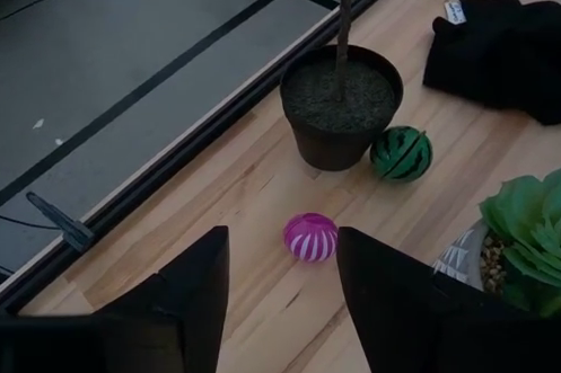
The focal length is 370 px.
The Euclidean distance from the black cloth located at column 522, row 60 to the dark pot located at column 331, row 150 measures 25.3 cm.
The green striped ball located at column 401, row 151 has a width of 5.9 cm.
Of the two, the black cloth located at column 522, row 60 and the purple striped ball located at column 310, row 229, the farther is the black cloth.
